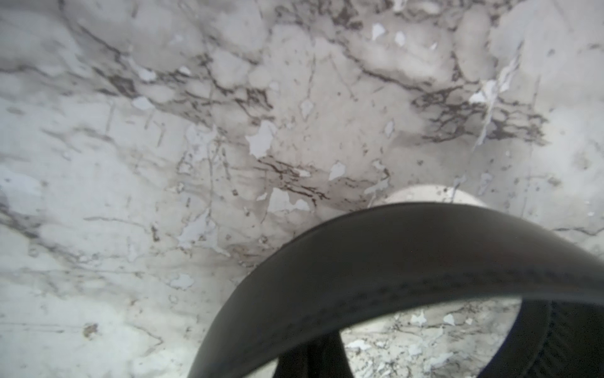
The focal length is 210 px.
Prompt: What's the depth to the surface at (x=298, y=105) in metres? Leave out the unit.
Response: 0.078

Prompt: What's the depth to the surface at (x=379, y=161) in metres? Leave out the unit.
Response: 0.089

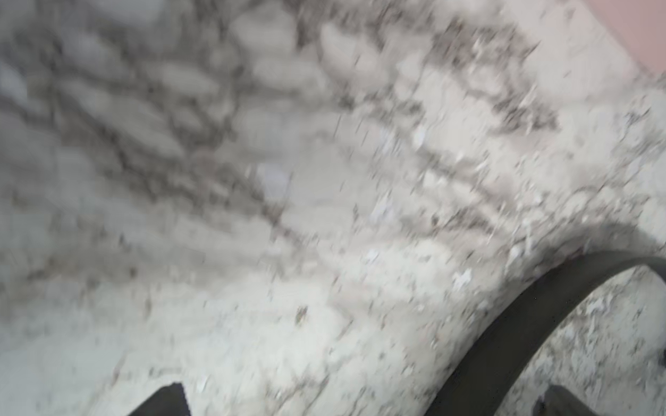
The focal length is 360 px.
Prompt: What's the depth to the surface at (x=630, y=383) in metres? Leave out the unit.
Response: 0.314

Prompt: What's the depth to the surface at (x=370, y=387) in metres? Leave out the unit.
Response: 0.184

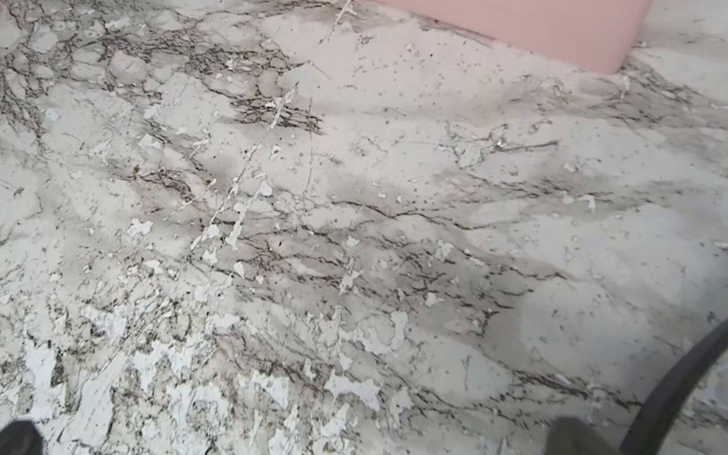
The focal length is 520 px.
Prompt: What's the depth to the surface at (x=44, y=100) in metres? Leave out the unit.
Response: 0.351

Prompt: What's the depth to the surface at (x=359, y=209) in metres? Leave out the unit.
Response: 0.301

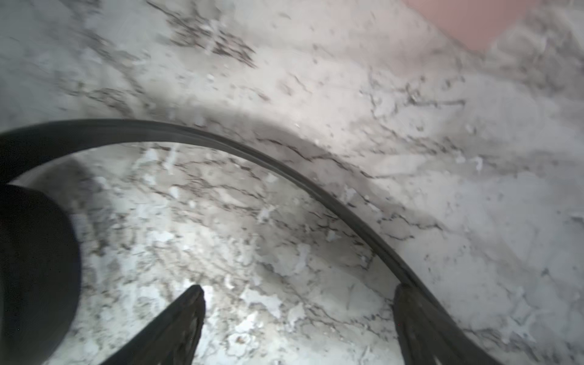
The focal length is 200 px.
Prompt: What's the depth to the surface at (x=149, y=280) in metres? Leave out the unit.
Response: 0.133

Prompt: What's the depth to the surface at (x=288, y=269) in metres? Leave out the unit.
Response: 0.127

